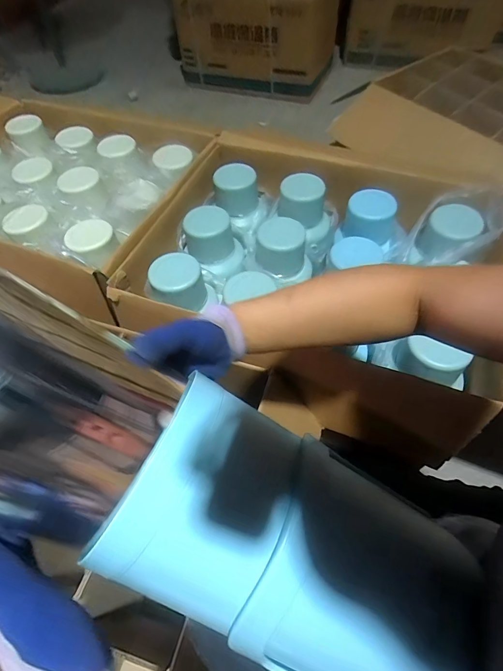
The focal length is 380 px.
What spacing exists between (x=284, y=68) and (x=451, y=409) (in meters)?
1.973

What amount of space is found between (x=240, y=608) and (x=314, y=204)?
0.808 m

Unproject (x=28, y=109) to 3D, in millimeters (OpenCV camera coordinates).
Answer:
(-702, -710, 1181)

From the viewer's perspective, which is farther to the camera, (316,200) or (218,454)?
(316,200)

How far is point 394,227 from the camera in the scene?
2.708 feet

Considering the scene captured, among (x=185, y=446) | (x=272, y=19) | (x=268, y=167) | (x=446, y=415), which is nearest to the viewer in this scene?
(x=185, y=446)

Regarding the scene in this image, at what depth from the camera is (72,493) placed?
0.755 ft

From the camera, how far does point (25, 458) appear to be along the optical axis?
0.220 metres

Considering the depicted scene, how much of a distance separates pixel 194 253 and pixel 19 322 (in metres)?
0.632

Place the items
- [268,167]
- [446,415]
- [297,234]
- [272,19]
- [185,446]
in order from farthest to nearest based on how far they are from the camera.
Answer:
[272,19]
[268,167]
[297,234]
[446,415]
[185,446]

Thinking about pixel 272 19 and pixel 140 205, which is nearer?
pixel 140 205

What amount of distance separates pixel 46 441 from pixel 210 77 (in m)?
2.438

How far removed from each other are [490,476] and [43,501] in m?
1.004

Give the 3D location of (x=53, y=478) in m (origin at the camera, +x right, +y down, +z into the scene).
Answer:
(-0.119, 0.086, 0.226)

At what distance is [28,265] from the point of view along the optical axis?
2.776ft

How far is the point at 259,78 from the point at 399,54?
0.949 m

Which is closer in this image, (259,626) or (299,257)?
(259,626)

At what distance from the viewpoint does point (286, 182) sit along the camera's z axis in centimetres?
86.3

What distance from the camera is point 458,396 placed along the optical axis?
55.6 centimetres

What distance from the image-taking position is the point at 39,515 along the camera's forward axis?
0.219 meters

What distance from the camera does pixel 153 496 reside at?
22.5cm

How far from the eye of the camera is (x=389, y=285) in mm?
368

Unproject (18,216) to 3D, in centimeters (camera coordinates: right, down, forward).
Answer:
(-53.1, -27.2, 85.6)
